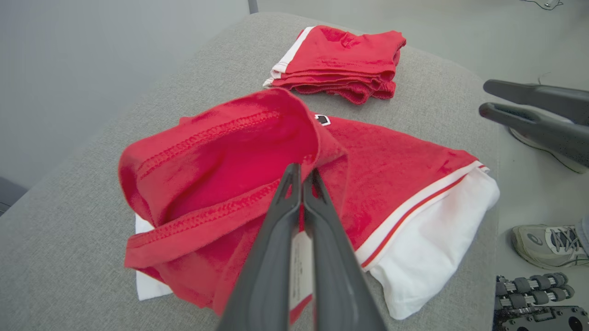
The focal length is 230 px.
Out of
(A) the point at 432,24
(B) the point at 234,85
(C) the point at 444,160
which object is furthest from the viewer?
(A) the point at 432,24

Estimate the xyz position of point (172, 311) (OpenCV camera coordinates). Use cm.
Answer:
(-9.5, 12.0, 16.8)

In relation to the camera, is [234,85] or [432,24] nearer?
[234,85]

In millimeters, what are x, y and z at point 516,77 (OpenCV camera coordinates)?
(1279, -466, 1233)

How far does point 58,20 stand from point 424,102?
68.6 cm

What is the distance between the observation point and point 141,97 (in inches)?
12.57

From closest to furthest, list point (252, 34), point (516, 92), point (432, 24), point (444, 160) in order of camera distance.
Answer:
1. point (516, 92)
2. point (444, 160)
3. point (252, 34)
4. point (432, 24)

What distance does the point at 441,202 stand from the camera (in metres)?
0.201

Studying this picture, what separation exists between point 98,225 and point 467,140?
43.4 cm

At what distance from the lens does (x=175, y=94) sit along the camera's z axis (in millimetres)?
318

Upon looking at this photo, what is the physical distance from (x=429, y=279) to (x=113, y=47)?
0.741 metres

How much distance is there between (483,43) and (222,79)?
5.991ft

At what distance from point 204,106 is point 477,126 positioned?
0.381 meters

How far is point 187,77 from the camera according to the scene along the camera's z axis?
341 mm

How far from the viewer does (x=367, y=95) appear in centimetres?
28.1

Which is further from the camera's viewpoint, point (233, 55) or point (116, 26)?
point (116, 26)

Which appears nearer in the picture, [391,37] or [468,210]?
[468,210]

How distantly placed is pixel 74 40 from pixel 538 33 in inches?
100.54

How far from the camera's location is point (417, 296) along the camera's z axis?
173 mm

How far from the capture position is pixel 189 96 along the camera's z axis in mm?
312

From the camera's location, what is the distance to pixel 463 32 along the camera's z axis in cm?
146.2

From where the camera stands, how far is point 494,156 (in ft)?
0.941

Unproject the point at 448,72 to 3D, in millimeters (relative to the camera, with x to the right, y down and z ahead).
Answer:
(254, -140, 361)
